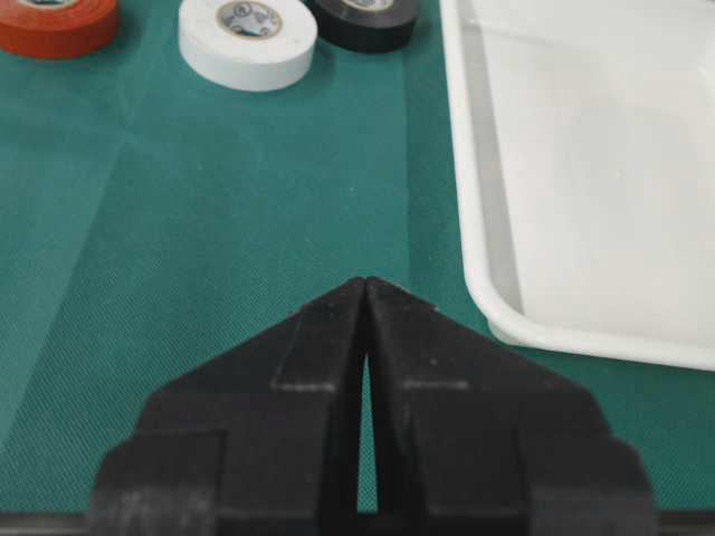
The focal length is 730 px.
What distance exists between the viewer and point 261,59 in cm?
37.2

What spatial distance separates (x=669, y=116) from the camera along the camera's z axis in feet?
1.465

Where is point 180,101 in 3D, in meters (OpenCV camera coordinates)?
(-0.087, -0.090, 0.367)

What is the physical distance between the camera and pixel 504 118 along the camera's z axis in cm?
41.0

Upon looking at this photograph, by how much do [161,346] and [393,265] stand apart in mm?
110

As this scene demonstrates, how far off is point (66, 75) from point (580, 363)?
0.281m

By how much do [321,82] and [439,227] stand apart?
0.113m

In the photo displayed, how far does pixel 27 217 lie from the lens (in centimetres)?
30.5

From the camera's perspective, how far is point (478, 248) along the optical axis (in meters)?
0.292

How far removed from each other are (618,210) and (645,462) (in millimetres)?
144

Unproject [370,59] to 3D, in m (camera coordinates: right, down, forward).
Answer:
(0.010, -0.127, 0.422)

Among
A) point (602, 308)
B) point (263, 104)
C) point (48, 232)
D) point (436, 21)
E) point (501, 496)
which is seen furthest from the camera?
point (436, 21)

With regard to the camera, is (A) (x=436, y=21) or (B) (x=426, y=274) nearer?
(B) (x=426, y=274)

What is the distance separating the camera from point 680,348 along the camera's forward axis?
0.293 m

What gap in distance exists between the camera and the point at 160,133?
35.1cm

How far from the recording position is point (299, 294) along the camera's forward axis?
0.311 metres

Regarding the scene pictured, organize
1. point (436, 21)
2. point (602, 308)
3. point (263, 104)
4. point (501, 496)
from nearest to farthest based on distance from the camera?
point (501, 496) → point (602, 308) → point (263, 104) → point (436, 21)

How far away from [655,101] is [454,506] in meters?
0.444

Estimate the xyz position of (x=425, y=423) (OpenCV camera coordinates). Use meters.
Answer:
(0.008, 0.016, 0.081)

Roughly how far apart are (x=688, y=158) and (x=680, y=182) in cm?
2.6

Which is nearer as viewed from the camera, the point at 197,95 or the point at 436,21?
the point at 197,95

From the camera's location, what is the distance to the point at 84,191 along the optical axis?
32.0 centimetres

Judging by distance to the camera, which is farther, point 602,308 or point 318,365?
point 602,308
